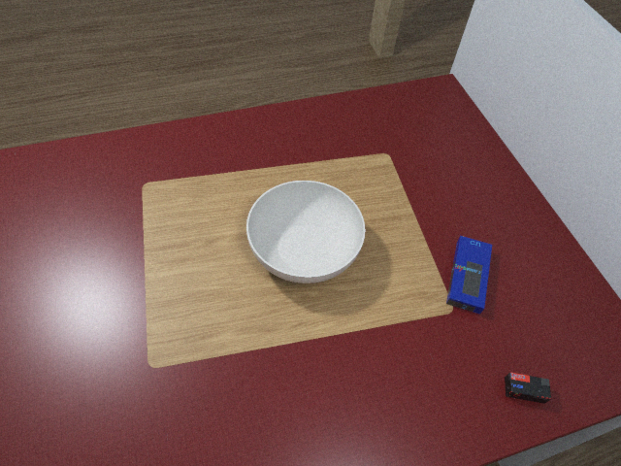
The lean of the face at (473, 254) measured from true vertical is 90 degrees.
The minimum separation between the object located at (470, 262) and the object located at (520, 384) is 120 millimetres.
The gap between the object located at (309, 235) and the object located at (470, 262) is 185 millimetres.
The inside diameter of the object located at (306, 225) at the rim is 216 millimetres.
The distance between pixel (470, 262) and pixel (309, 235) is 321 millimetres.
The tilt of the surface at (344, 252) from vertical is 50 degrees.
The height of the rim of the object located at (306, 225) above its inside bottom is 74 millimetres.
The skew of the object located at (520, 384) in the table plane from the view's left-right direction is 10 degrees.
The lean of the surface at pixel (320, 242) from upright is 90 degrees.
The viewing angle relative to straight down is 35 degrees.
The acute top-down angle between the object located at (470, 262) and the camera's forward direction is 13 degrees.
